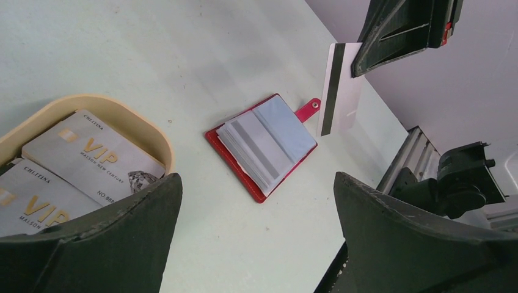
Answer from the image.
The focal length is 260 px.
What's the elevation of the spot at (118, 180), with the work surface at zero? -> Roughly 29 millimeters.
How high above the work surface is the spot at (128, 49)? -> Roughly 0 millimeters.
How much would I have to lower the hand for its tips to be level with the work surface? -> Roughly 133 millimeters.
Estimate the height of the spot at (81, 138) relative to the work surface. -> Roughly 30 millimeters.
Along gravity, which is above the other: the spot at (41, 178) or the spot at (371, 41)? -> The spot at (371, 41).
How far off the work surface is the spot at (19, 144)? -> Roughly 30 millimeters.
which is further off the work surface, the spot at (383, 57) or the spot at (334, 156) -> The spot at (383, 57).
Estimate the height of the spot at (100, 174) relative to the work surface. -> Roughly 29 millimeters.
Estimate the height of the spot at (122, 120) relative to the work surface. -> Roughly 33 millimeters.
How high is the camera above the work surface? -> Roughly 249 millimeters.
